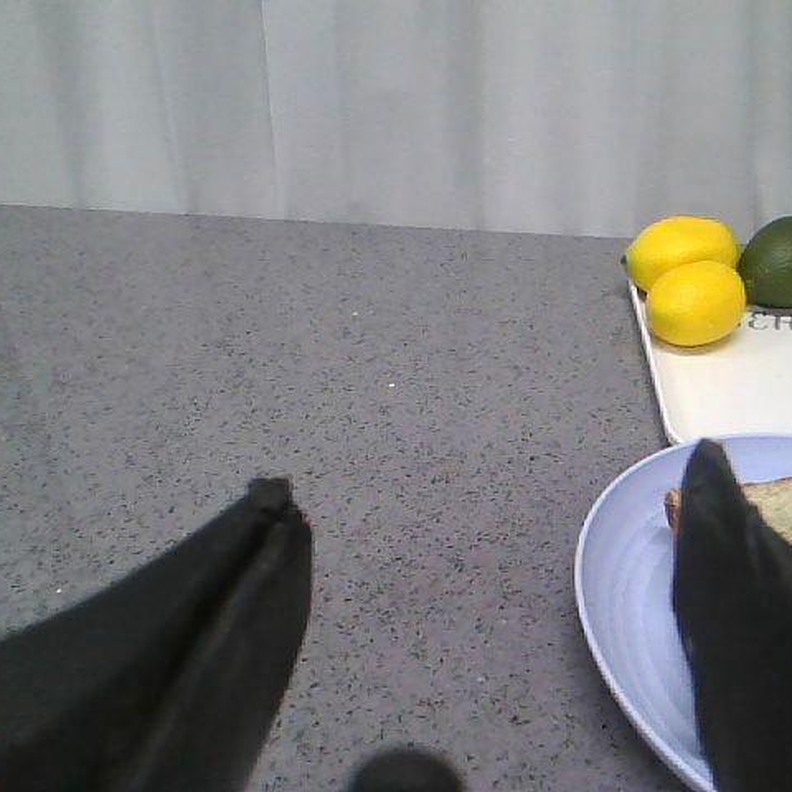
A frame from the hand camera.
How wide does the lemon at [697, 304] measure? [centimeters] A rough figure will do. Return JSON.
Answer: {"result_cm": 6}
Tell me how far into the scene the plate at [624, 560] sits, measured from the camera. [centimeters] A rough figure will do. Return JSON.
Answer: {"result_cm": 36}
